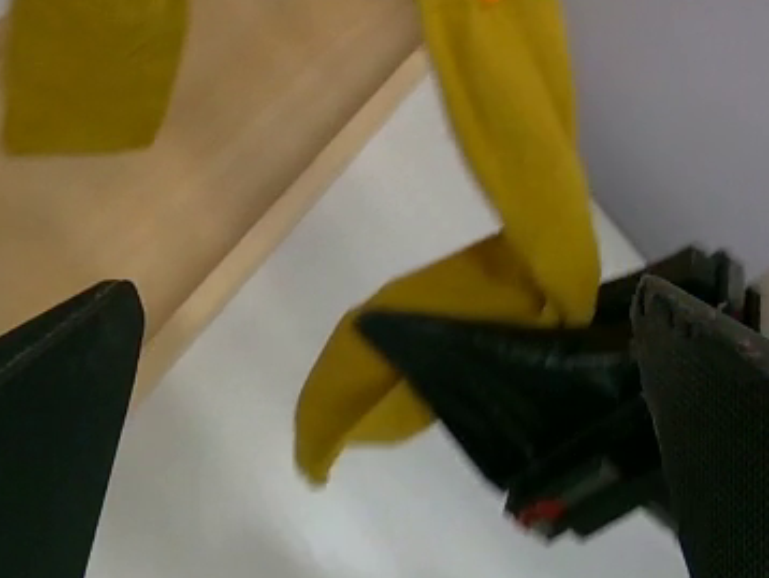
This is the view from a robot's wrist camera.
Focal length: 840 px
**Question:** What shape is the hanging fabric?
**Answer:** It is a long, narrow strip that bends and folds near its lower end.

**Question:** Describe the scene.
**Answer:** A mustard-yellow strip of fabric hangs over a white surface, next to a black gripper-like device that seems to be pinching it. Another yellow piece lies on a light wooden surface at the upper left. Dark gripper fingers show at the left and right edges.

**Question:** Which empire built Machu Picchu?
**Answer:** The Inca Empire

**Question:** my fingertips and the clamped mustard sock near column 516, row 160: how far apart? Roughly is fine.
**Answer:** approx. 13 centimeters

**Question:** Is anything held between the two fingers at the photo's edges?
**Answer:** No, those two fingers look open, with nothing gripped between them.

